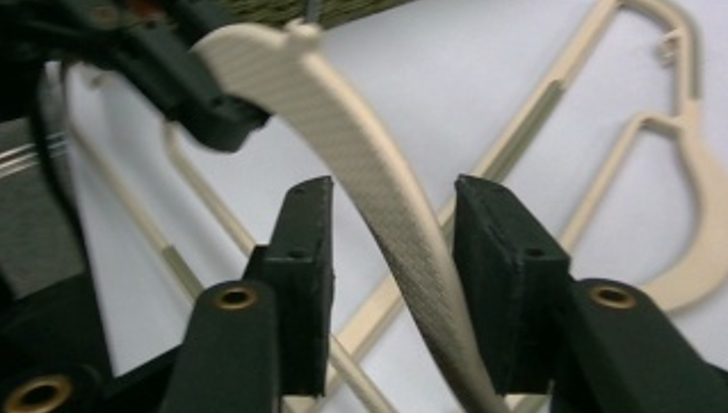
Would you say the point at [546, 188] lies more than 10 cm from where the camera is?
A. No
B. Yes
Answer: B
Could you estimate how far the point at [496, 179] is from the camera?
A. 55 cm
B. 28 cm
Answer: B
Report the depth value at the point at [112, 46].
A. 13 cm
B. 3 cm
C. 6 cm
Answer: A
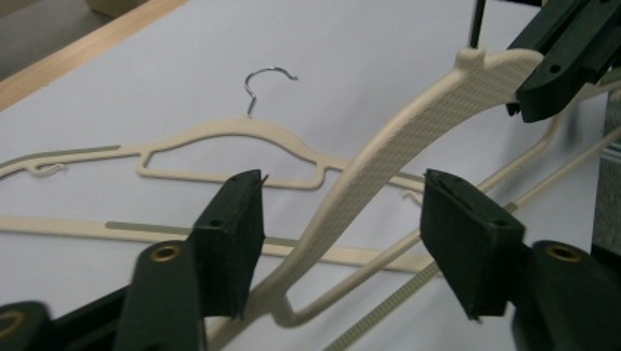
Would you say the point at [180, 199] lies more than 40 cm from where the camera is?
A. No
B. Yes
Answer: A
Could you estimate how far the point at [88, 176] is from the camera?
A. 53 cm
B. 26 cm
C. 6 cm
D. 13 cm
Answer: B
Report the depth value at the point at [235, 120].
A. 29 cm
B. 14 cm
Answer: A
